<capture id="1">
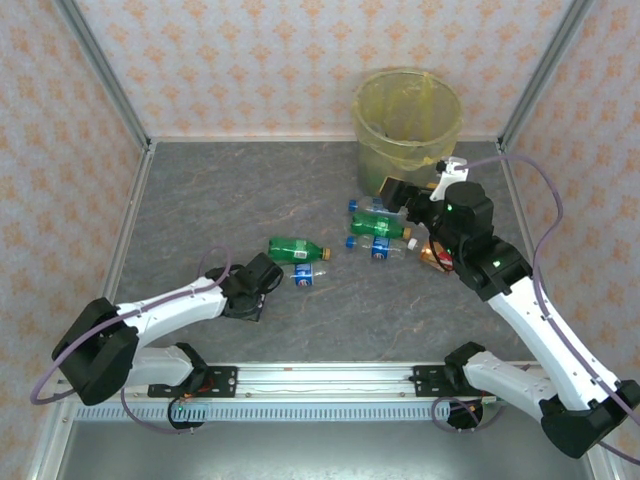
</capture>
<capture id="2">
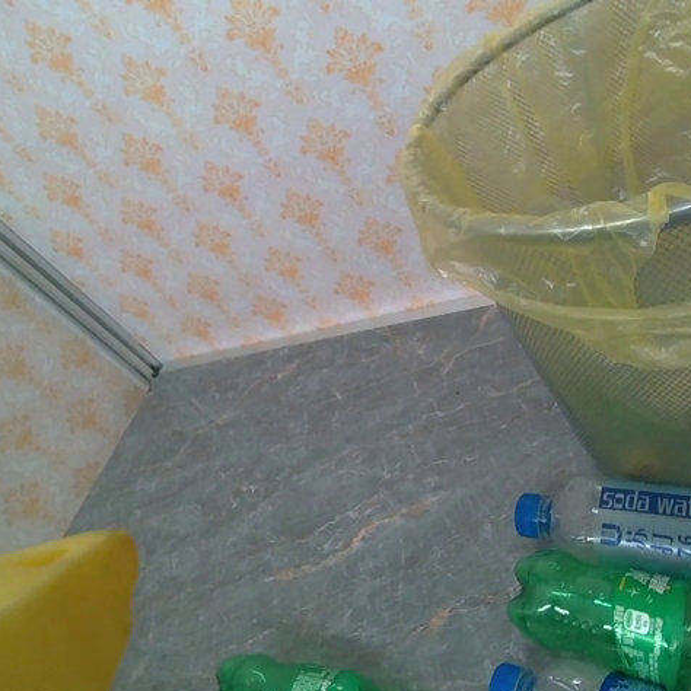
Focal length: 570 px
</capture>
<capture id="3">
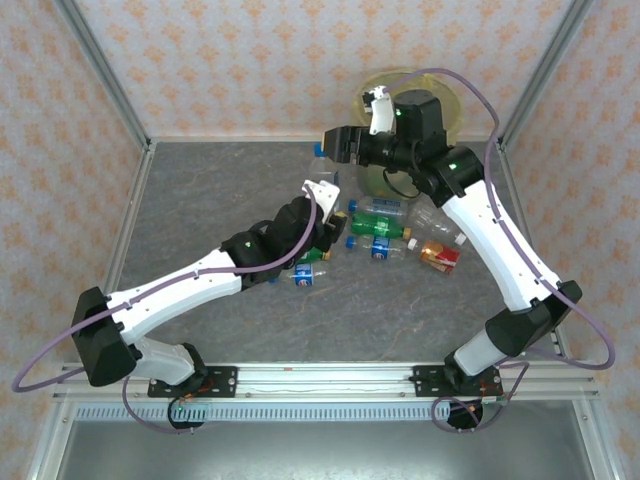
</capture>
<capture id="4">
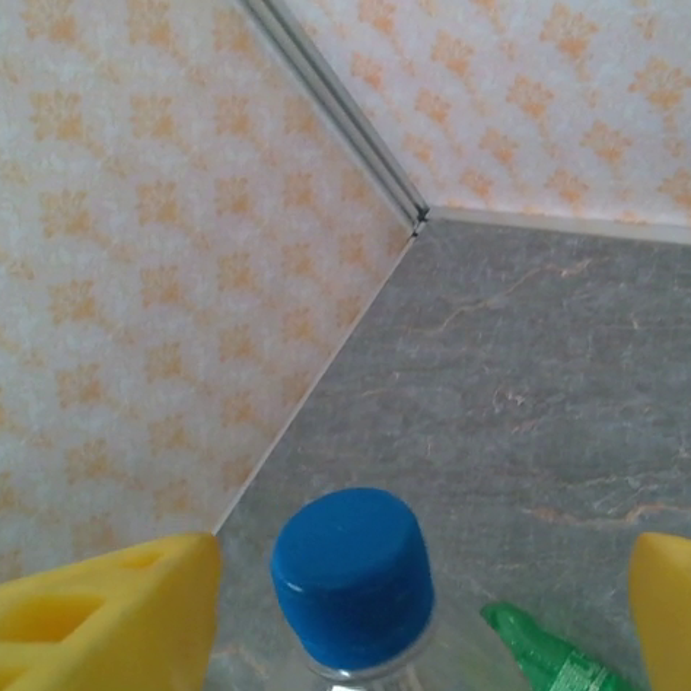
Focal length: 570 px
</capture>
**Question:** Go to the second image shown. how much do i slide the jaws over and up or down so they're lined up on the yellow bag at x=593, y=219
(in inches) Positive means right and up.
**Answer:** [+2.5, +0.8]

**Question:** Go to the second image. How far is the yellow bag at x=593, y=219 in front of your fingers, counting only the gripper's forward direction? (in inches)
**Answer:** 5.8

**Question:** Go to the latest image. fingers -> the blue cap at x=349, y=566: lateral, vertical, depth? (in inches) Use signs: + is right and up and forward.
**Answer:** [-0.6, -0.5, +0.4]

